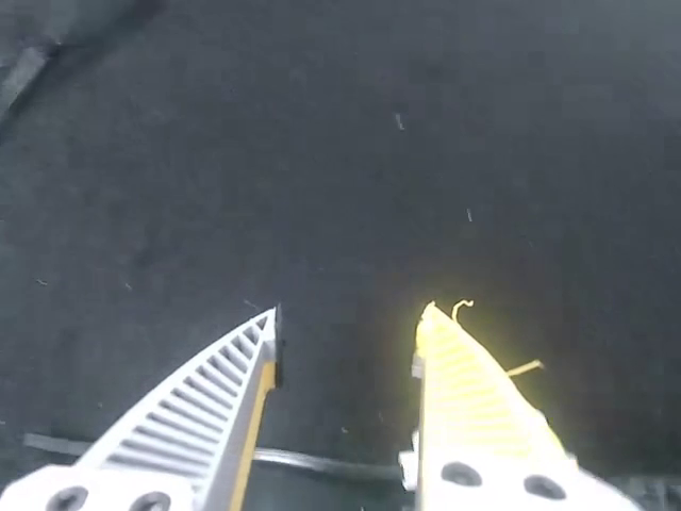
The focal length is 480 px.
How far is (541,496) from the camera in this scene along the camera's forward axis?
0.075 meters

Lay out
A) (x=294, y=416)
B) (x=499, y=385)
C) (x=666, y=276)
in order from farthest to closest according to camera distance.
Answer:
(x=666, y=276) > (x=294, y=416) > (x=499, y=385)

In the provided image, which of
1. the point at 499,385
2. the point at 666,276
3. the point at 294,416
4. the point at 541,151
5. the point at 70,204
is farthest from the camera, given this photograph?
the point at 541,151

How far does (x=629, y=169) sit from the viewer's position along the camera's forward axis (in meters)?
0.288

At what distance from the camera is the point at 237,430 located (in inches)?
3.63

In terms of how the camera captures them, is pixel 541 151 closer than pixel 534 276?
No

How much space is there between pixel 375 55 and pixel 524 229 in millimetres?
143

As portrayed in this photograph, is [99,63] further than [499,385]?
Yes

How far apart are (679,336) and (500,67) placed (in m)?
0.191

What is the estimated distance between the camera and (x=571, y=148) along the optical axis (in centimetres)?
29.0

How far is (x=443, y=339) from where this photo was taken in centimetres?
11.6

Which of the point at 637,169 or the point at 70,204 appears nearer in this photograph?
the point at 70,204

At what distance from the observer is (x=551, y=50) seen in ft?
1.095

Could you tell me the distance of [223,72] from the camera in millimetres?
281

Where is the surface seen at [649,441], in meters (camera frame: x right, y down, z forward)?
(0.137, 0.082, 0.206)

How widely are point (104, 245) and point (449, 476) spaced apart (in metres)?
0.189

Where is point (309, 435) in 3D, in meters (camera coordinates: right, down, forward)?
(-0.008, 0.073, 0.190)

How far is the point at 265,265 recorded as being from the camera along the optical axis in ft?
0.735

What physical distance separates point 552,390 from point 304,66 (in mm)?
221

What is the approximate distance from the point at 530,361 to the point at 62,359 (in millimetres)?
197

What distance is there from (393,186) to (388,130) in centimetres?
4.0

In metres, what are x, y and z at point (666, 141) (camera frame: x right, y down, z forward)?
(0.213, -0.068, 0.305)

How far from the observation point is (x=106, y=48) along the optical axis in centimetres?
27.9
